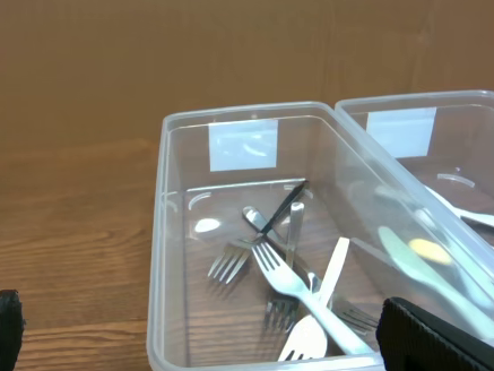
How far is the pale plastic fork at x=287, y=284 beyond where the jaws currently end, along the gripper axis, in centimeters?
About 15.8 centimeters, forward only.
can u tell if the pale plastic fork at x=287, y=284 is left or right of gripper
The answer is right.
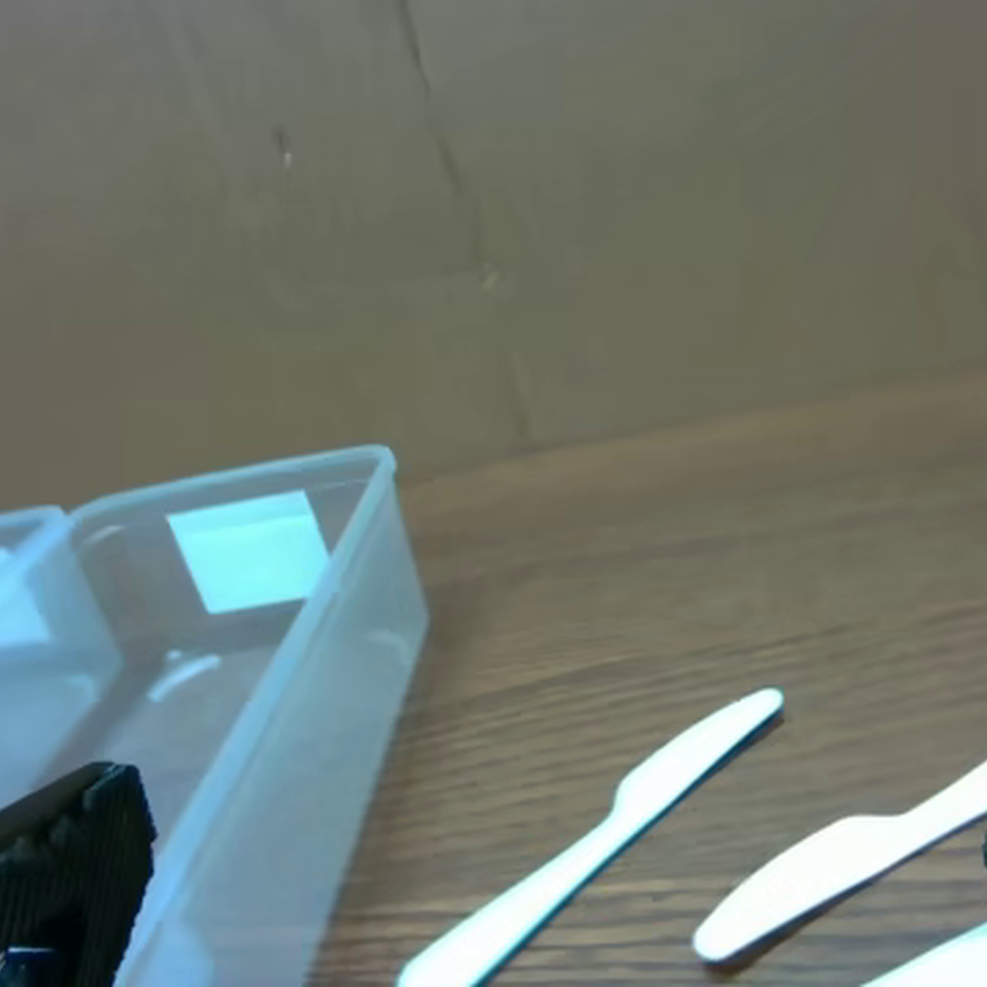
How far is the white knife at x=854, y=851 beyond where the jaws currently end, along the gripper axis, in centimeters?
About 14.5 centimeters, forward only.
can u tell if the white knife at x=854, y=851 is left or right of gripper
The answer is right.
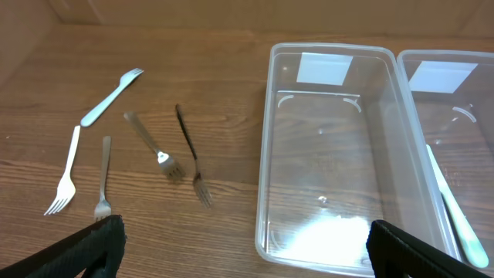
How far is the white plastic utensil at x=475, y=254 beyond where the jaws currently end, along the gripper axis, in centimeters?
About 14.8 centimeters, forward only.
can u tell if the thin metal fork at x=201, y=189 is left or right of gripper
The answer is left.
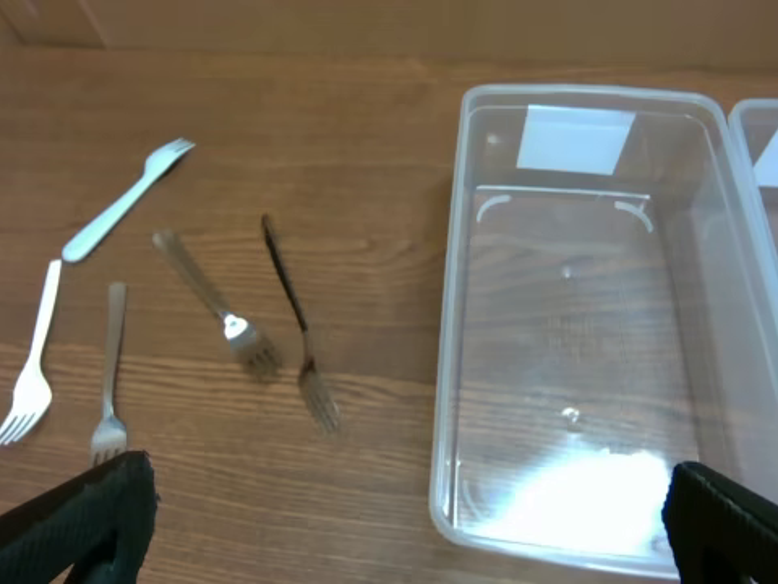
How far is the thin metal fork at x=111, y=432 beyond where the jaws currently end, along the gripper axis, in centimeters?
About 21.1 centimeters, forward only.
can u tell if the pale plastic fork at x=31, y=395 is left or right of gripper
The answer is left.
